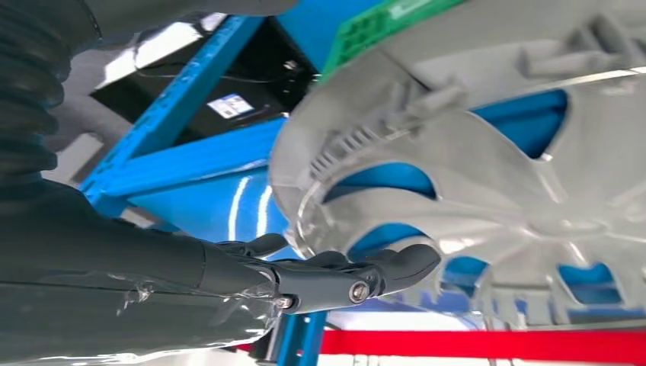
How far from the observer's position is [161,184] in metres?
0.28

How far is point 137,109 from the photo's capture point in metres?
0.83

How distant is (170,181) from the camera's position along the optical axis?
0.28 meters

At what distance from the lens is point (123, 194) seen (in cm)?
31.0

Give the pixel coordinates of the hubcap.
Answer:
(494, 152)

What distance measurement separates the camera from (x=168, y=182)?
28.1cm
